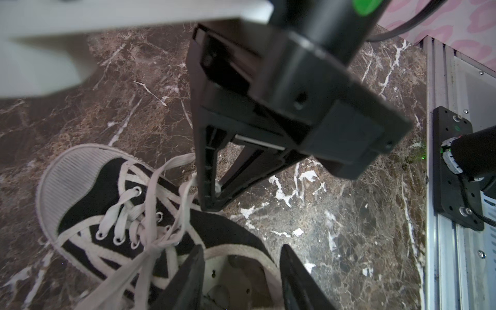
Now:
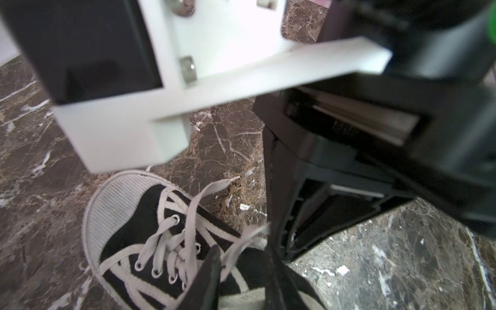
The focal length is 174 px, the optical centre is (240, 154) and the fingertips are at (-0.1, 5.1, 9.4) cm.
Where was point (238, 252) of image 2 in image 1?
[188, 212]
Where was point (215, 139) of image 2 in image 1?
[182, 115]
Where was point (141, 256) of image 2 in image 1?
[102, 226]
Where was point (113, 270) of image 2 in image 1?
[73, 240]
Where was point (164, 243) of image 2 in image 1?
[126, 213]
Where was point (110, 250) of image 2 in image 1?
[69, 222]
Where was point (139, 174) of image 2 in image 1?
[97, 148]
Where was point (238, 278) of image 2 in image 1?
[196, 239]
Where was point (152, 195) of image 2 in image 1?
[112, 168]
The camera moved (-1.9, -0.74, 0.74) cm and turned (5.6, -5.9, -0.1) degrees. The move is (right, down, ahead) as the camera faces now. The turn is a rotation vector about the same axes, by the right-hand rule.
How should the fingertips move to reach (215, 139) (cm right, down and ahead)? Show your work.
Same point in image 1: (182, 115)
Lens distortion: small
Corrected for the turn = (182, 115) rotated by (-5.6, 5.9, 0.1) degrees = (202, 133)
Disparity in x = 202 − 215 = -13 px
Pixels from centre = 202 − 240 = -38 px
Depth = (focal length × move right − pixels from centre × move ahead) / disparity = (174 × (-1.9) − (-38) × 0.74) / (-13) = (-330.6 − (-28.12)) / (-13) = -302.48 / (-13) = 23.3 cm
Right of the camera ≈ -3.4 cm
Down from the camera ≈ -1.8 cm
Offset = (right, down, depth) − fingertips = (-3.4, -1.8, 23.3) − (-0.1, 5.1, 9.4) = (-3.3, -6.9, 13.9) cm
Is that point where the fingertips would close? no
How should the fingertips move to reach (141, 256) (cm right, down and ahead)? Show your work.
Same point in image 1: (102, 226)
Lens distortion: small
Corrected for the turn = (102, 226) rotated by (-5.6, 5.9, 0.1) degrees = (124, 240)
Disparity in x = 124 − 141 = -17 px
Pixels from centre = 124 − 240 = -116 px
Depth = (focal length × move right − pixels from centre × move ahead) / disparity = (174 × (-1.9) − (-116) × 0.74) / (-17) = (-330.6 − (-85.84)) / (-17) = -244.76 / (-17) = 14.4 cm
Right of the camera ≈ -8.2 cm
Down from the camera ≈ 7.9 cm
Offset = (right, down, depth) − fingertips = (-8.2, 7.9, 14.4) − (-0.1, 5.1, 9.4) = (-8.1, 2.8, 5.0) cm
Is that point where the fingertips would close? no
